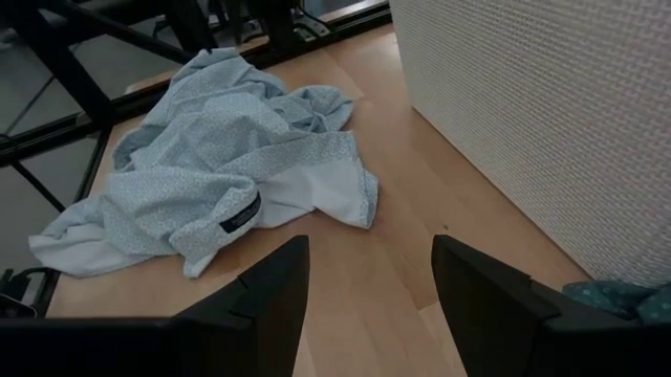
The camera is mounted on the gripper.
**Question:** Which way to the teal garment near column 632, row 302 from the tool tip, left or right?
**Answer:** right

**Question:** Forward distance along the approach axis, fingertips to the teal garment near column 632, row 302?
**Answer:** 76 millimeters

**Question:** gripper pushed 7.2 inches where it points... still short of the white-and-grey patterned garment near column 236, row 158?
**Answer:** yep

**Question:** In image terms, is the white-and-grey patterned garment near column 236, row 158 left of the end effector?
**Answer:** yep

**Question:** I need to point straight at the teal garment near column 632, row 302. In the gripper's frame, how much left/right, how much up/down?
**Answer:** 172 millimeters to the right / 83 millimeters down

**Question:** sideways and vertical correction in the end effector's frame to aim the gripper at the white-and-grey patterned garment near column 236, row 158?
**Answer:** 123 millimeters to the left / 42 millimeters down

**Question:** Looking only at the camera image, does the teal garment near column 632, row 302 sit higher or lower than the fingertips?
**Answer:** lower

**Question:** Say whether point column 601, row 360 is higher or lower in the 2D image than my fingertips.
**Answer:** lower

